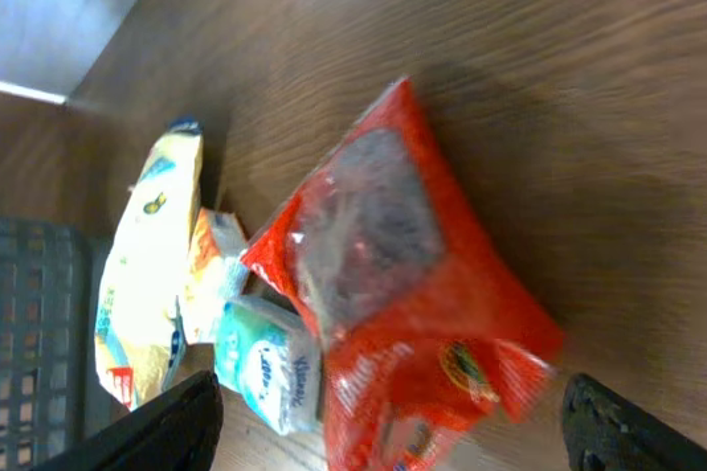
[INFO] fingers-to-red bag at (436, 331) vertical offset, tool frame: Up: 0.2 centimeters.
[INFO] the red bag at (436, 331) lateral position vs fingertips: Right: 1.2 centimeters.
[INFO] fingertip-to-cream snack bag at (215, 279) lateral offset: Left: 10.3 centimeters.
[INFO] fingertip plane to the cream snack bag at (215, 279): 14.5 centimeters.
[INFO] fingertips to the red bag at (436, 331) along approach axis: 2.0 centimeters.
